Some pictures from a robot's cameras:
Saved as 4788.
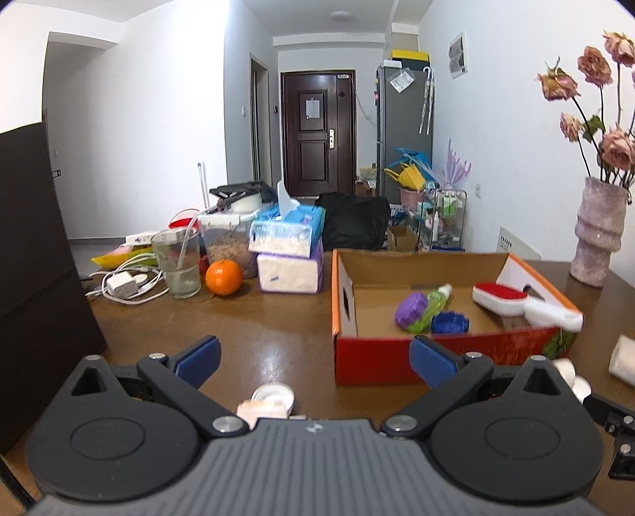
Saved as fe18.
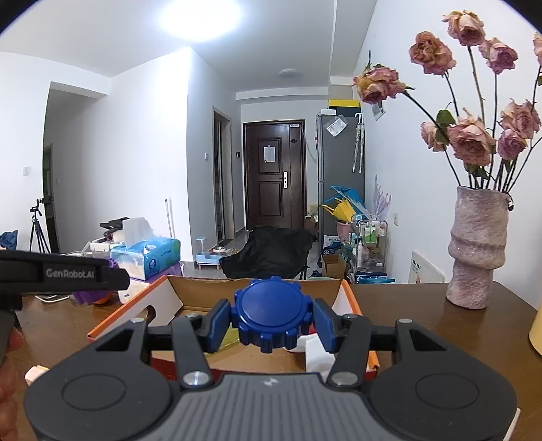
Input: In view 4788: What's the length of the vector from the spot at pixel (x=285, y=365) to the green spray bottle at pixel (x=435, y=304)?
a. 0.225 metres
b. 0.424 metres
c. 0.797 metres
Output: a.
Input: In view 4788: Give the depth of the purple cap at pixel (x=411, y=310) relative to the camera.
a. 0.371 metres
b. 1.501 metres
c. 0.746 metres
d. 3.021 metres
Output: a.
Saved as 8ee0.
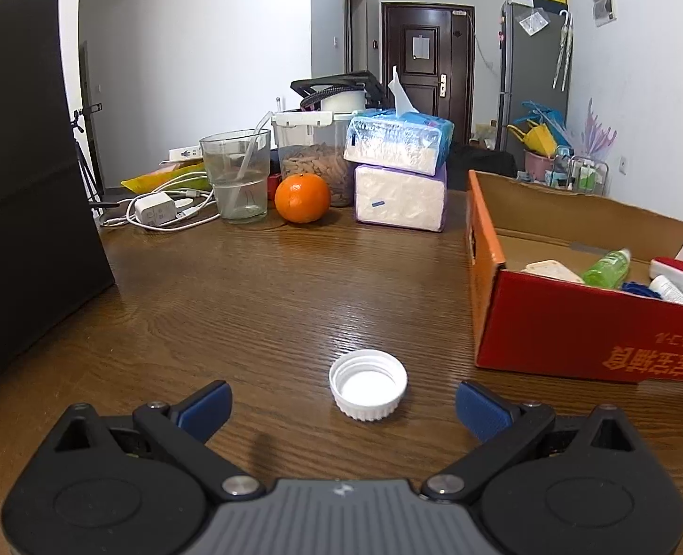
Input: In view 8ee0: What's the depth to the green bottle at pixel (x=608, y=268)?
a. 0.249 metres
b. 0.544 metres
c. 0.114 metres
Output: a.
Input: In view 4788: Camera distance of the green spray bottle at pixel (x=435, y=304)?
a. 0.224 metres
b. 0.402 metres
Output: b.
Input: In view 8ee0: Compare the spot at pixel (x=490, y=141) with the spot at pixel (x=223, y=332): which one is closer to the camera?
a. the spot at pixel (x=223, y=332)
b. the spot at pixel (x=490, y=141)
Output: a.
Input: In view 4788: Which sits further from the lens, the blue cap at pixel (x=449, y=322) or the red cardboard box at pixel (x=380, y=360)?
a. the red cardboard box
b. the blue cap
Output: b.
